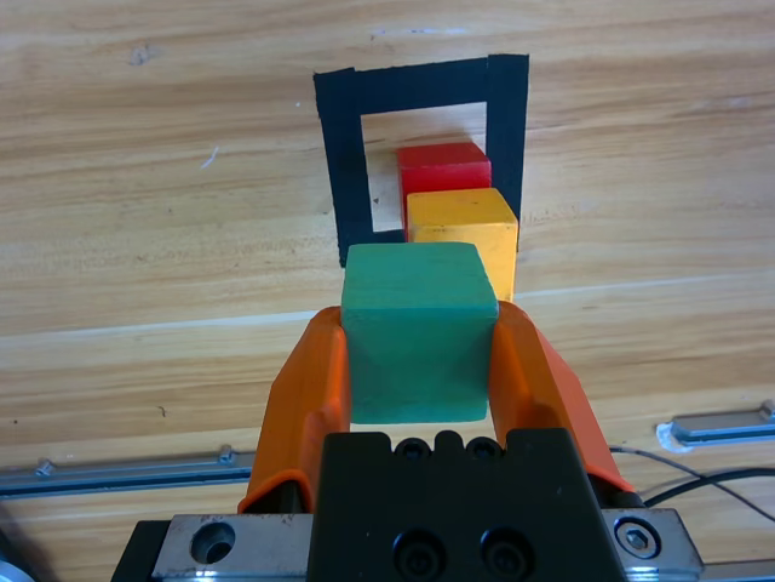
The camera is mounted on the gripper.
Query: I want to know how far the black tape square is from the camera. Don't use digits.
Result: Twenty-three centimetres
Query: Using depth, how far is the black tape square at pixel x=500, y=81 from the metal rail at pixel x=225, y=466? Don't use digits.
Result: Thirty centimetres
